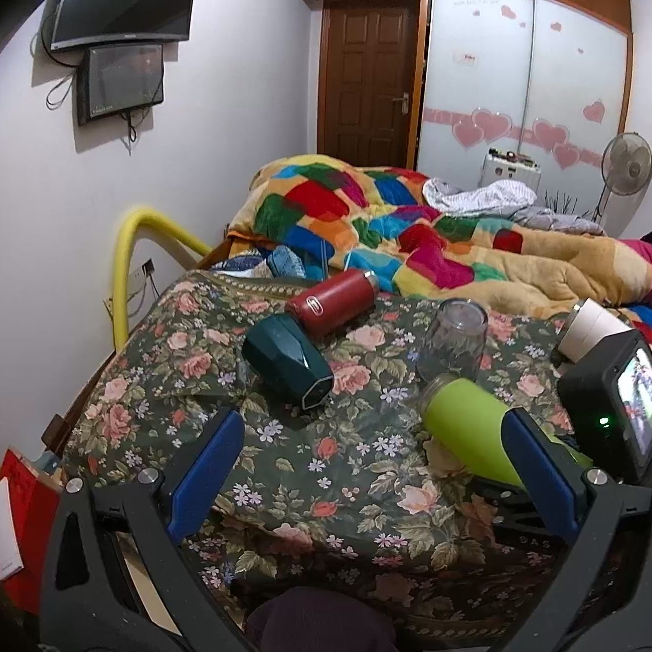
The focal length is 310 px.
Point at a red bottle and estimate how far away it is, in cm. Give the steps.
Pixel: (326, 306)
Edge pixels: (324, 281), (345, 322)
Size in the image = sqrt((345 - 324)^2 + (322 - 281)^2) = 46 px
True size ≈ 5.7 cm
Depth = focal length * true size / size in the image = 310 * 5.7 / 46 = 38.4 cm
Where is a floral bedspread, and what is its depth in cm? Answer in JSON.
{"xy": [342, 496], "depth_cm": 24.2}
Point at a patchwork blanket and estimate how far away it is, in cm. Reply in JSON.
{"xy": [370, 218], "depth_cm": 89.3}
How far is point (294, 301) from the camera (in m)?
0.353
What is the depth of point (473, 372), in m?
0.324
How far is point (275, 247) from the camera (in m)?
0.753
